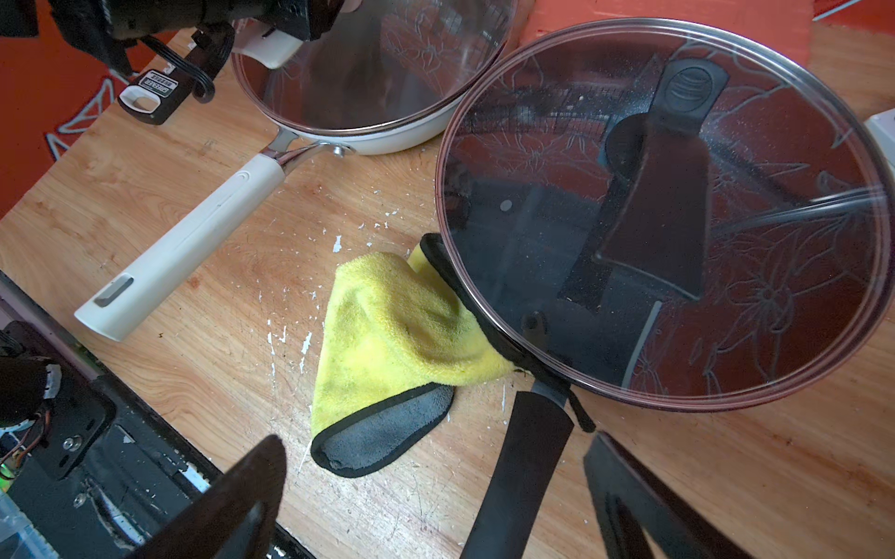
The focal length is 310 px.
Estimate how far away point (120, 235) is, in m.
0.406
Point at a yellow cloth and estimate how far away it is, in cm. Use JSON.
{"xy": [405, 338], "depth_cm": 22.5}
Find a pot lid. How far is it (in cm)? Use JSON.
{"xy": [663, 183], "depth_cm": 15.1}
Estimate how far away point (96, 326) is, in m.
0.210
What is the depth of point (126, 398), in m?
0.333
